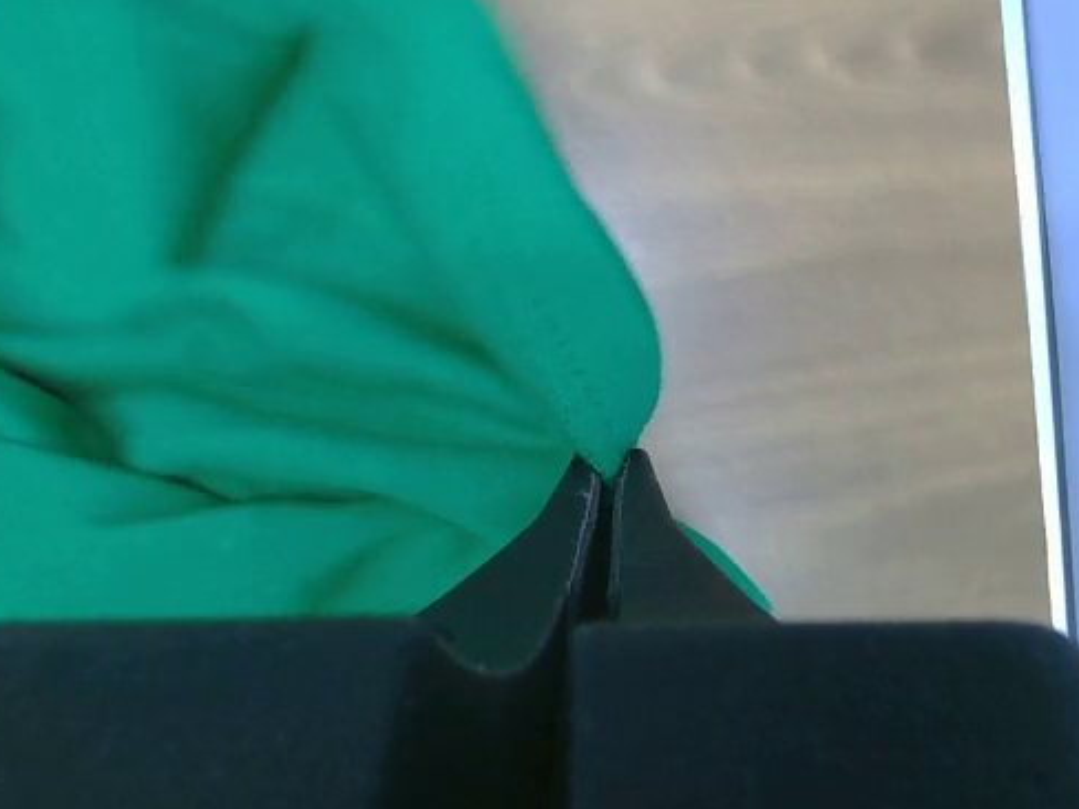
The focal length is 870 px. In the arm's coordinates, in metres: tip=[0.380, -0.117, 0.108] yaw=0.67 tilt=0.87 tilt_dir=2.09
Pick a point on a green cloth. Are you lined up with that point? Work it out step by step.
Green cloth: pixel (290, 317)
Spot straight below the gripper: (567, 423)
Offset right in the picture ≈ -0.067 m
Offset up in the picture ≈ 0.029 m
Picture right, in the arm's axes = (cos(yaw), sin(yaw)) = (cos(0.67), sin(0.67)) = (0.784, 0.621)
Picture up, in the arm's axes = (-sin(yaw), cos(yaw)) = (-0.621, 0.784)
Move = offset right × picture right + offset up × picture up = -0.067 × (0.784, 0.621) + 0.029 × (-0.621, 0.784) = (-0.071, -0.019) m
New position = tip + move = (0.380, -0.117) + (-0.071, -0.019) = (0.309, -0.136) m
Distance to move = √((-0.071)² + (-0.019)²) = 0.073 m
Lined up (within 0.02 m)? 0.073 ≥ 0.02, so no
